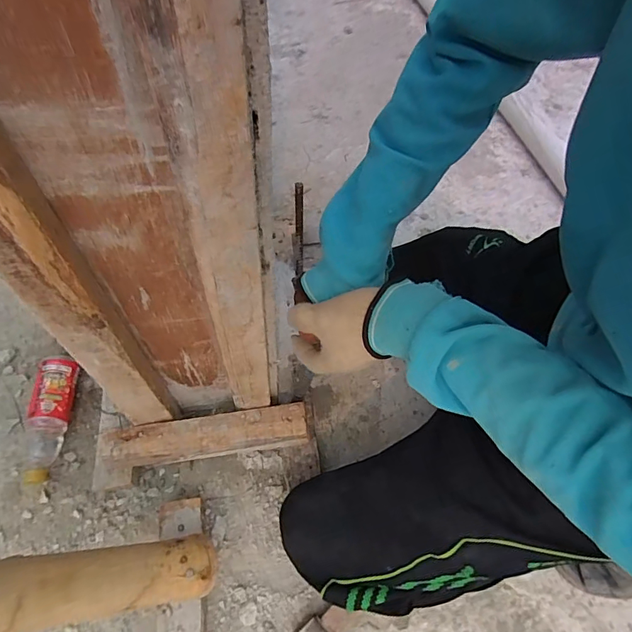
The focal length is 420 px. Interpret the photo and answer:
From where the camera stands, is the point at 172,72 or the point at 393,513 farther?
the point at 393,513

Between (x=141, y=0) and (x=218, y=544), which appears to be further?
(x=218, y=544)

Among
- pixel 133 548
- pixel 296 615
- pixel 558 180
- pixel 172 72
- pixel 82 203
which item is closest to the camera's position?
pixel 172 72

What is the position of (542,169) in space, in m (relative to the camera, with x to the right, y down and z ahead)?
(0.601, -0.390, 1.128)

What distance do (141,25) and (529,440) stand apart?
0.339 m

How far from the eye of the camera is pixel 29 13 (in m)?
0.220

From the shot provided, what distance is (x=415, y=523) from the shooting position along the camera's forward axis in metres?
0.457

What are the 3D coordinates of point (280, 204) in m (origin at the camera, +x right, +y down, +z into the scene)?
(-0.083, -0.258, 0.986)

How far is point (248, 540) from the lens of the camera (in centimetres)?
62.1

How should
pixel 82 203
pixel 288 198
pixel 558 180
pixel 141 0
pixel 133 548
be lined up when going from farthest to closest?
pixel 558 180, pixel 288 198, pixel 133 548, pixel 82 203, pixel 141 0

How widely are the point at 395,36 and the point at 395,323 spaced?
152.3 centimetres

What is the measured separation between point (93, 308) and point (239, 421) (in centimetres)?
29.5

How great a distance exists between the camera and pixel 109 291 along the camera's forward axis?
42.3cm

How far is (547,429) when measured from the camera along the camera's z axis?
286 mm

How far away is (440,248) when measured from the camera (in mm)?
649

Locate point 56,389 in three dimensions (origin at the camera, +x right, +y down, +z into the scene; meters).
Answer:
(-0.413, 0.117, 0.677)

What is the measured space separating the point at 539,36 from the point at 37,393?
2.506 ft

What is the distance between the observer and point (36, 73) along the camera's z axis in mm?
244

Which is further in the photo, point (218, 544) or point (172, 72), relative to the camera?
point (218, 544)

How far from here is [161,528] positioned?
1.951ft

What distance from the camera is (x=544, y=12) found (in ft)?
0.904

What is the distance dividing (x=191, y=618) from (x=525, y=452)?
1.603 ft

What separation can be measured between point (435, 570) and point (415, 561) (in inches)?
0.96
